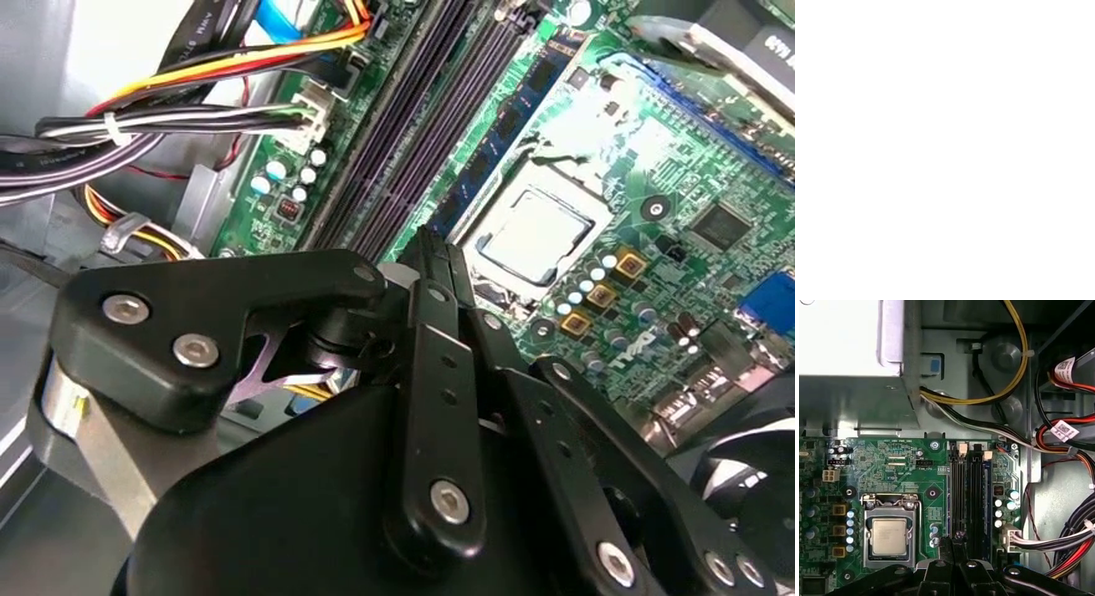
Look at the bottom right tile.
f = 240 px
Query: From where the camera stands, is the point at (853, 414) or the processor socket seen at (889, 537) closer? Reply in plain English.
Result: Between the point at (853, 414) and the processor socket seen at (889, 537), the lens is nearest to the point at (853, 414).
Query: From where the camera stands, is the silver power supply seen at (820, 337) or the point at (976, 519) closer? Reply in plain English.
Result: Between the silver power supply seen at (820, 337) and the point at (976, 519), the lens is nearest to the silver power supply seen at (820, 337).
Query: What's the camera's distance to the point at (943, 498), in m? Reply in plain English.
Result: The camera is separated from the point at (943, 498) by 0.222 metres.
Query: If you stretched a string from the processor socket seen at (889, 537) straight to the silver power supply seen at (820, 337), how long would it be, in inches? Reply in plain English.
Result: The processor socket seen at (889, 537) and the silver power supply seen at (820, 337) are 6.9 inches apart.
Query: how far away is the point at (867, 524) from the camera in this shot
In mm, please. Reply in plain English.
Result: The point at (867, 524) lies at roughly 211 millimetres from the camera.
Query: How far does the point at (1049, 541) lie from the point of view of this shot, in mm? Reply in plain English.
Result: Looking through the camera, the point at (1049, 541) is about 180 millimetres away.
